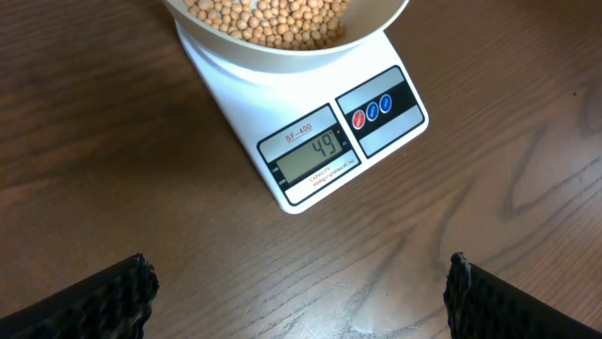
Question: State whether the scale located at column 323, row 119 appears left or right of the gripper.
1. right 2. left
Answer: 1. right

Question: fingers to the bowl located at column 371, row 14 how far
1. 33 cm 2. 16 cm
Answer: 2. 16 cm

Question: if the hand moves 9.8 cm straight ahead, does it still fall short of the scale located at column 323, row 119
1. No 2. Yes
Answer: 2. Yes

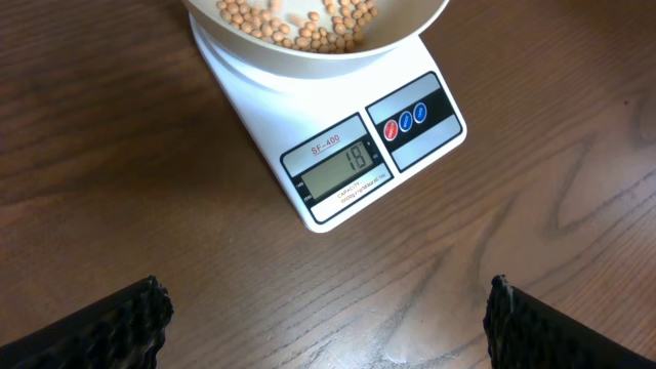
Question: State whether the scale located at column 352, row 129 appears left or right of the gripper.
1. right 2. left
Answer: 1. right

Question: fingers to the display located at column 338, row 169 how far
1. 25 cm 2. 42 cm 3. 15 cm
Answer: 3. 15 cm

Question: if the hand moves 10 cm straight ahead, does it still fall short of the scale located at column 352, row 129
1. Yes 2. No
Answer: 1. Yes

